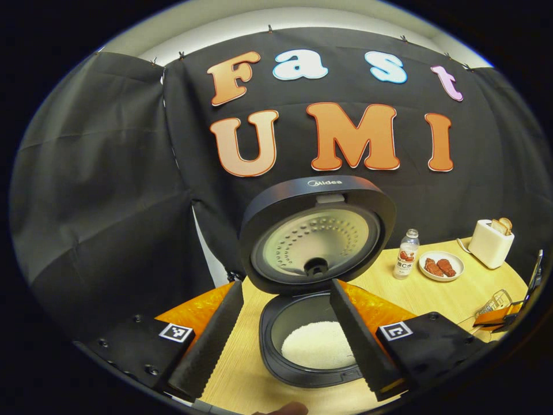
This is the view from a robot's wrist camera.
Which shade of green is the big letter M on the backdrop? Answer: It's orange, not green.
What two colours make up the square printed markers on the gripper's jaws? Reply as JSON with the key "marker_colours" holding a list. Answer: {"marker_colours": ["black", "white"]}
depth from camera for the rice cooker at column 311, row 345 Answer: 27 cm
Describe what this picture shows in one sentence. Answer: A two-jawed gripper reaches toward an open rice cooker on a table, with some food items to the right and large letters on a dark backdrop behind.
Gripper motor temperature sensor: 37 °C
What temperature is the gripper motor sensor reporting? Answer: The gripper motor sensor reports 37 °C.
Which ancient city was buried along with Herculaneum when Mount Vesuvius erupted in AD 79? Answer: Pompeii
